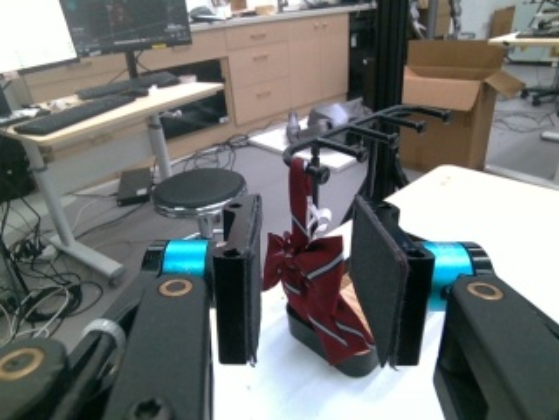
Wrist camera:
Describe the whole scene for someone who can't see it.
A robot gripper with black jaws and bright blue bands reaches toward a dark red striped piece of neckwear hanging from a black rack on a white table. Behind it is a cluttered workspace with a desk, screens, a round stool and wooden drawers. An open cardboard box stands at the right, and cables lie across the grey floor.
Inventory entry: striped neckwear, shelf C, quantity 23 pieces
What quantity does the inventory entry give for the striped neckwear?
The entry gives a quantity of 23 pieces.
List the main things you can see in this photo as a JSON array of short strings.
["gripper jaws", "striped bow tie", "black rack with arms", "round stool", "cardboard box", "desk", "monitor", "keyboard", "drawers", "white table", "cables"]
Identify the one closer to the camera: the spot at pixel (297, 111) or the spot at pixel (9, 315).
the spot at pixel (9, 315)
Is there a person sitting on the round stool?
No, the stool is empty.
